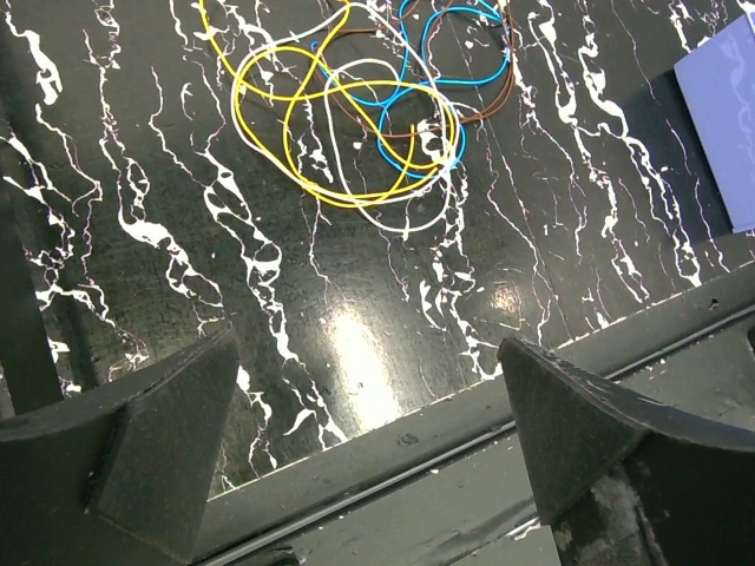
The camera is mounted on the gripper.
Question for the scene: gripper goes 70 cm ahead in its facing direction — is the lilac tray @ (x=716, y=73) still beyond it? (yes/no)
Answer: no
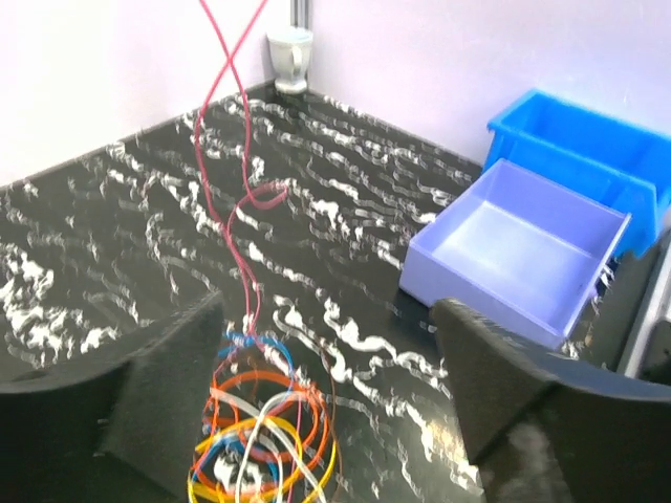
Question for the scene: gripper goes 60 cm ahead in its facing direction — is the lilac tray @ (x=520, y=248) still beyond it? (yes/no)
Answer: no
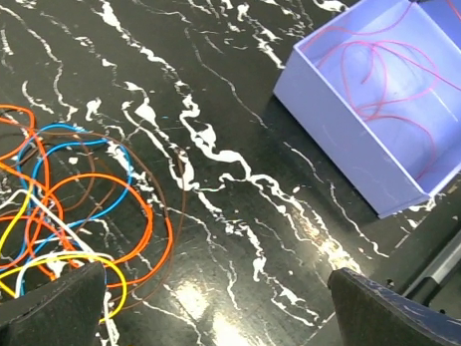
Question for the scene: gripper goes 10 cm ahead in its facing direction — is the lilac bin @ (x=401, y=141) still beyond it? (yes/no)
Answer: yes
